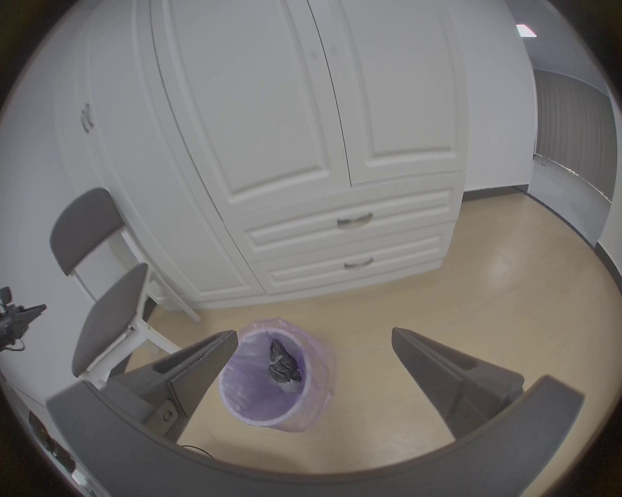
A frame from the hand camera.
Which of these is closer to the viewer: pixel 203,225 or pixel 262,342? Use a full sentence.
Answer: In this photo, of pixel 203,225 and pixel 262,342, the one closer to the camera is pixel 262,342.
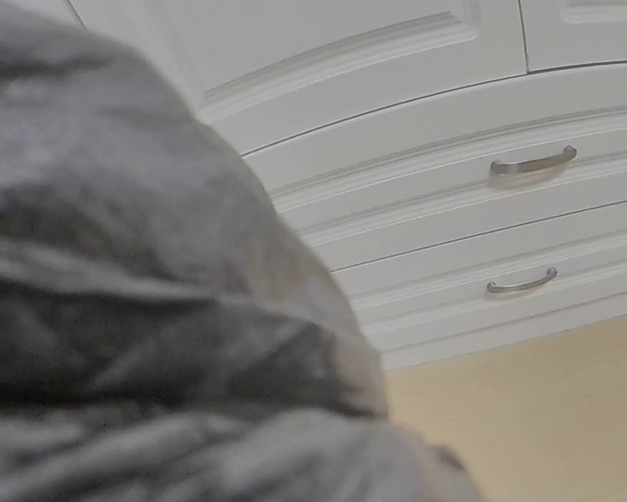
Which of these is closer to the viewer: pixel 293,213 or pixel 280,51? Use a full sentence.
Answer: In this photo, of pixel 293,213 and pixel 280,51, the one closer to the camera is pixel 280,51.
